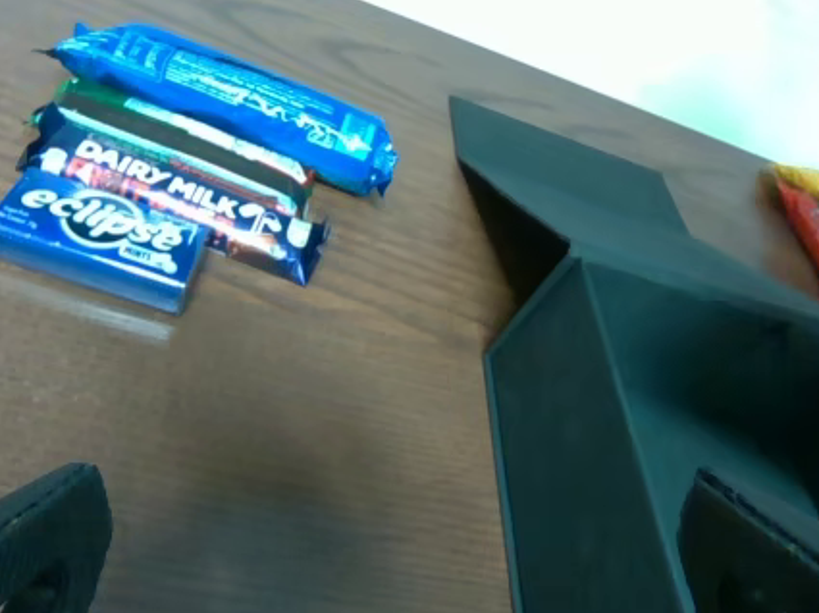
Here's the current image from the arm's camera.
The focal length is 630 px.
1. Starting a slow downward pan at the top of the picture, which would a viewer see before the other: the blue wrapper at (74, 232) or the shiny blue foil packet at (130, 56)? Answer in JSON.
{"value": "the shiny blue foil packet"}
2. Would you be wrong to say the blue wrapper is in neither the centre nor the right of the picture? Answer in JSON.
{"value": "no"}
